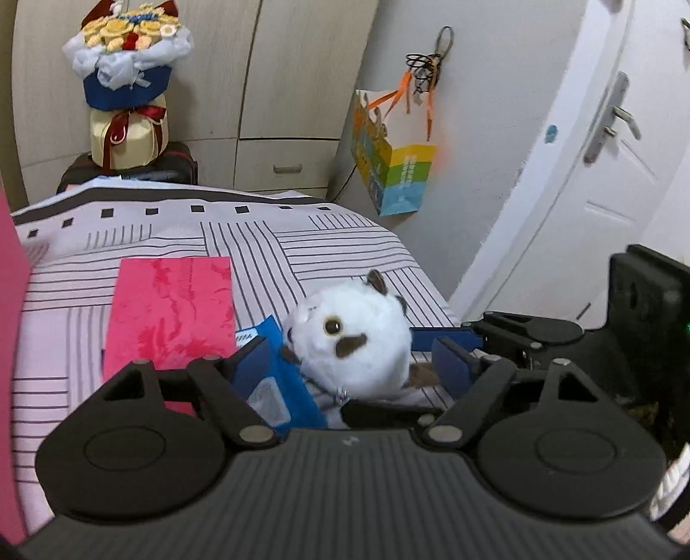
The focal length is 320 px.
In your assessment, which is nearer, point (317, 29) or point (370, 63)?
point (317, 29)

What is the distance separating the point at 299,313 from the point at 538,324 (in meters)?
0.164

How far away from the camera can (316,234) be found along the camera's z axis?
0.342 meters

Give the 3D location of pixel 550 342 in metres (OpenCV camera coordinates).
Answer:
(0.127, 0.048, 0.170)

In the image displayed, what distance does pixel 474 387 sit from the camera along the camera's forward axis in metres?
0.080

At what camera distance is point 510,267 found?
660mm

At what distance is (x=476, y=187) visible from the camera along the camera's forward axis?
0.574 m

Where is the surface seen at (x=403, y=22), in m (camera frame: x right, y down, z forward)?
(0.155, -0.679, 0.698)

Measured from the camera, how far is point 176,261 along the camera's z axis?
218 millimetres

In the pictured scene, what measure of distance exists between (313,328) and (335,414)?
58 mm

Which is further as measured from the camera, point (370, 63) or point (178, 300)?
point (370, 63)

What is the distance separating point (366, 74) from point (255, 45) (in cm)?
36.6

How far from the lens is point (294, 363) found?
19.2cm

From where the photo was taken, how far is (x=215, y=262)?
22.9 cm

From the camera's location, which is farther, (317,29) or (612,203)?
(317,29)

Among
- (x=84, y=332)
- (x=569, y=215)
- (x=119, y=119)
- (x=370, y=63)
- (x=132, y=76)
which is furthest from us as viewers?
(x=370, y=63)

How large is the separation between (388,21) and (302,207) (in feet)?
2.517

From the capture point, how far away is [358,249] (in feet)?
1.130

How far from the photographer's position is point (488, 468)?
1.78 inches

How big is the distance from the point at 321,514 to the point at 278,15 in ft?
3.110

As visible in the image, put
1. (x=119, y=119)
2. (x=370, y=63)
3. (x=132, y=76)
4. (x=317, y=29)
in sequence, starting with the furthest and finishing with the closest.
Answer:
1. (x=370, y=63)
2. (x=317, y=29)
3. (x=119, y=119)
4. (x=132, y=76)

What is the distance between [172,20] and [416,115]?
558mm

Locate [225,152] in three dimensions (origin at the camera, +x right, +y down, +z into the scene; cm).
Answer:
(-36.4, -33.7, 86.8)
